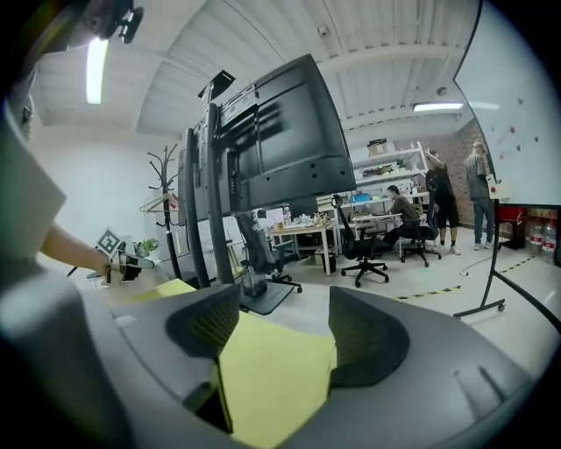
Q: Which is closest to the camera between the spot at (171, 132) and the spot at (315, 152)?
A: The spot at (315, 152).
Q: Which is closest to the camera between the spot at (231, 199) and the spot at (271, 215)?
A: The spot at (231, 199).
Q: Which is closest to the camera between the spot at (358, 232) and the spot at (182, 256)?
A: The spot at (182, 256).
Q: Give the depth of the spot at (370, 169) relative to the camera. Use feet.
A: About 8.0 feet.
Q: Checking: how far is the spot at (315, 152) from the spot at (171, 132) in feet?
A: About 10.4 feet.
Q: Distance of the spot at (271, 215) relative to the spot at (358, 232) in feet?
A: About 6.1 feet.
